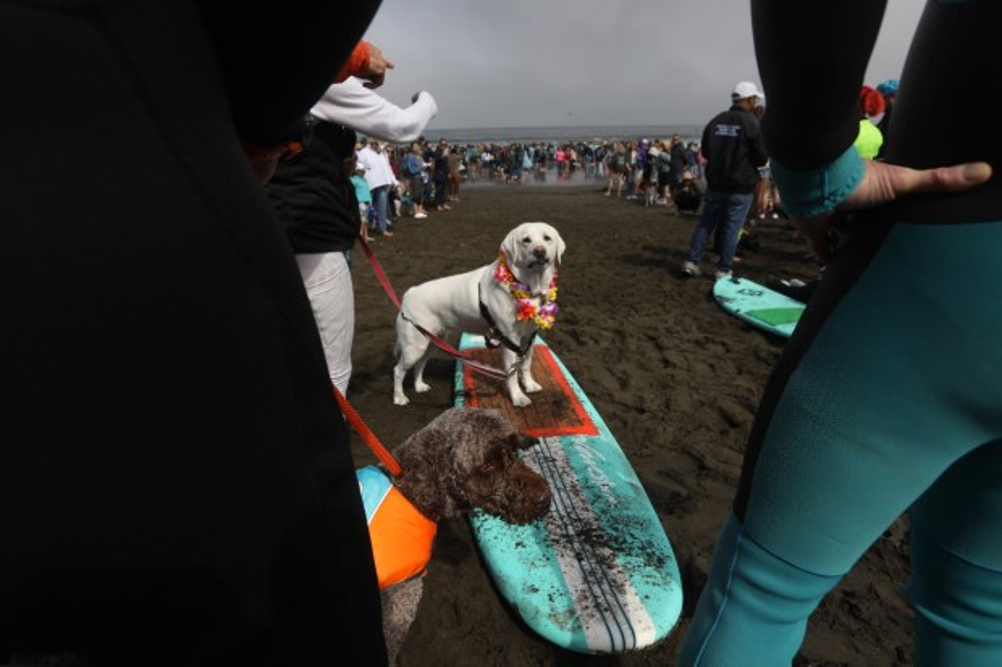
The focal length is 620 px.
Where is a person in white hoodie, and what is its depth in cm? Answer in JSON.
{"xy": [335, 201], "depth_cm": 201.3}
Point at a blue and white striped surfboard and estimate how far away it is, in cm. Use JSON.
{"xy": [582, 528], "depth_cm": 231.3}
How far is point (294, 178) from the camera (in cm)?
192.5
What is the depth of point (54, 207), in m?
0.78
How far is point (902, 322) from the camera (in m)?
1.06
